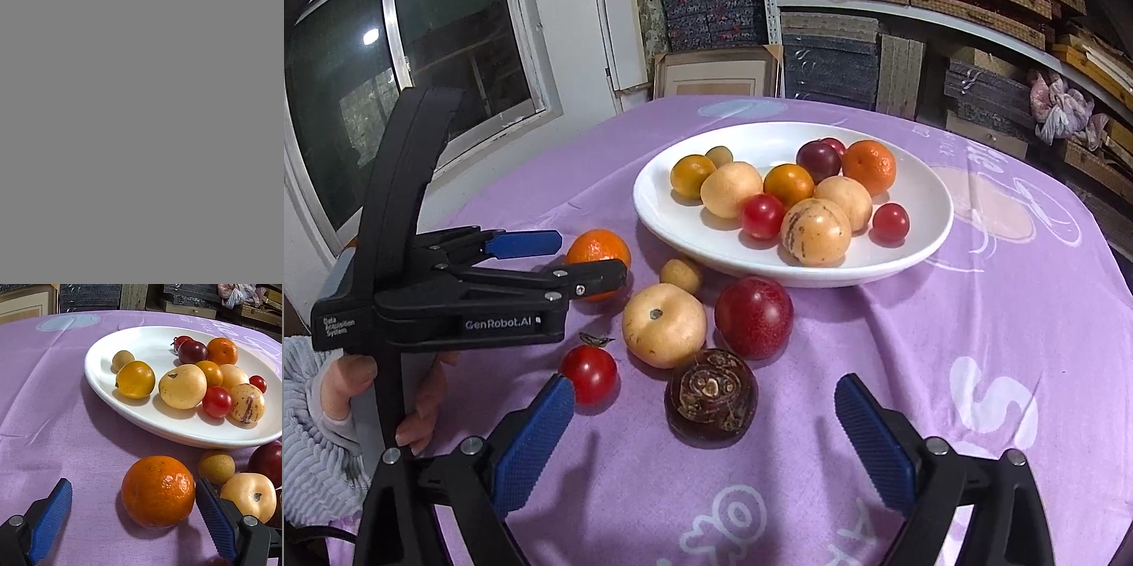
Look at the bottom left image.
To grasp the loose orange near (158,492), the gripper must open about 1.7 in.
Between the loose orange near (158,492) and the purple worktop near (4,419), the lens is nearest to the loose orange.
